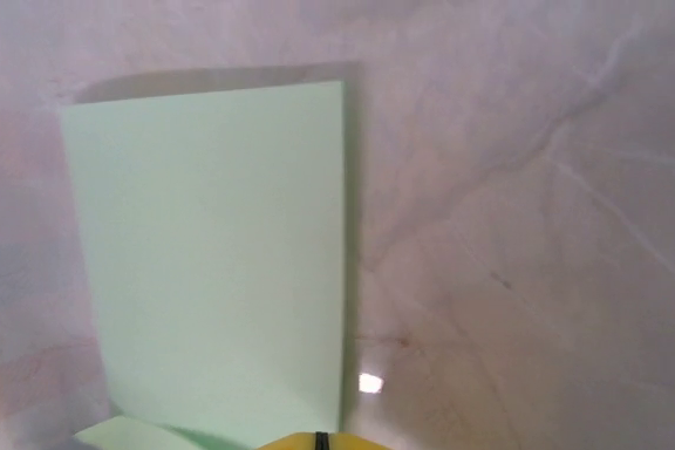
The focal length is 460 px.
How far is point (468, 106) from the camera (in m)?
0.077
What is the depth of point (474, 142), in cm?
7.7
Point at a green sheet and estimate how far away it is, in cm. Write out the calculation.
Pixel: (209, 193)
Opposite edges: (201, 93), (231, 440)
Apparent span = √((231 − 201)² + (440 − 93)²) = 348 px
Physical span ≈ 9.3 cm
Depth = focal length × physical span ÷ apparent span = 460 × 9.3 ÷ 348 = 12.3 cm
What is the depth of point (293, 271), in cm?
10.6
